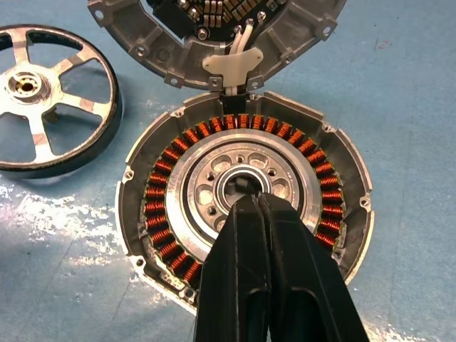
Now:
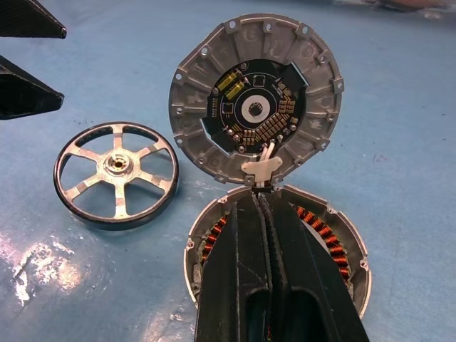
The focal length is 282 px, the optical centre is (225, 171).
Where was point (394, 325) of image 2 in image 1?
[406, 250]
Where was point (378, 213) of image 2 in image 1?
[383, 115]
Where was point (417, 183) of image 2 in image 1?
[432, 72]
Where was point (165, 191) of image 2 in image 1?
[103, 117]
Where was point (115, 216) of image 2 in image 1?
[36, 160]
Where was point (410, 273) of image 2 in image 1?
[424, 186]
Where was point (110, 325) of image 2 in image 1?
[57, 296]
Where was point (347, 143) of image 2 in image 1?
[340, 29]
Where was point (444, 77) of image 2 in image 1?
out of view
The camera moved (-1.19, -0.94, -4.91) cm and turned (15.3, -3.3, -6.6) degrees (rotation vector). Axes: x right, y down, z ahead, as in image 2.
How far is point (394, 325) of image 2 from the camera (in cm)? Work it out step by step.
In image 1: (406, 250)
Lens distortion: small
Corrected for the turn = (406, 250) rotated by (-15.3, 3.3, 6.6) degrees = (440, 372)
Parallax in y = 372 - 325 = 47 px
Pixels from centre = 372 - 171 = 201 px
Depth = (focal length · move down - pixels from centre · move ahead) / parallax = (282 · (-0.94) - 201 · (-4.91)) / 47 = (-265.08 - (-986.91)) / 47 = 721.83 / 47 = 15.4 cm
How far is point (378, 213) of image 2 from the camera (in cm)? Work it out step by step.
In image 1: (383, 115)
Lens distortion: small
Corrected for the turn = (383, 115) rotated by (-15.3, 3.3, 6.6) degrees = (405, 210)
Parallax in x = 405 - 378 = 27 px
Pixels from centre = 405 - 225 = 180 px
Depth = (focal length · move right - pixels from centre · move ahead) / parallax = (282 · (-1.19) - 180 · (-4.91)) / 27 = (-335.58 - (-883.8)) / 27 = 548.22 / 27 = 20.3 cm
